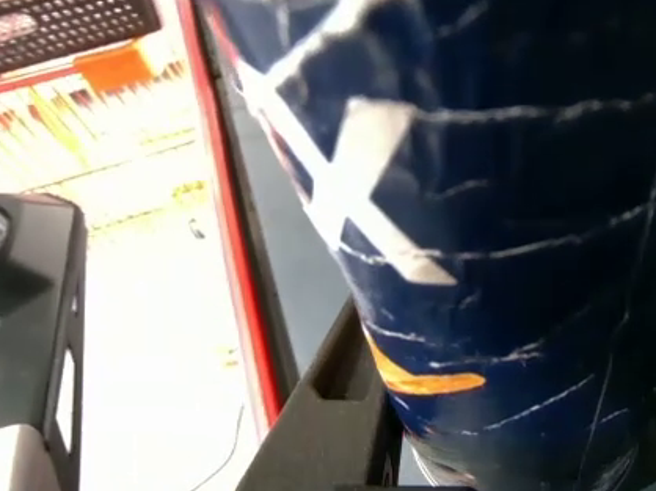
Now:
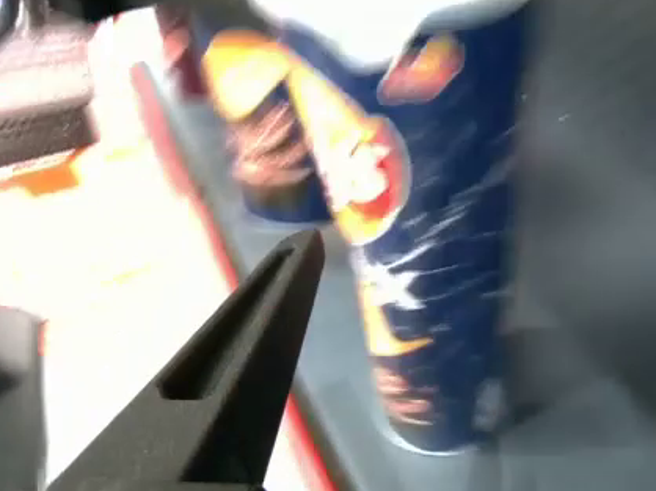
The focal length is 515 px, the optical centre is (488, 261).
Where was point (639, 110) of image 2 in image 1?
out of view
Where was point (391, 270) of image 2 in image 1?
moved
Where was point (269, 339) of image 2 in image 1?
on the gripper
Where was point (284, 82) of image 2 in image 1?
out of view
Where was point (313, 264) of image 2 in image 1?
on the gripper
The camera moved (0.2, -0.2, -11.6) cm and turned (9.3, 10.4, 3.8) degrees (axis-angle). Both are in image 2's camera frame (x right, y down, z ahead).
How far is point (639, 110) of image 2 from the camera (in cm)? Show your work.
Same point in image 1: out of view, so can't triangulate
Depth by eye ≈ 36.7 cm
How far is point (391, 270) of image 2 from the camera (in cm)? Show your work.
Same point in image 1: it moved, so can't triangulate
Depth by eye ≈ 15.0 cm
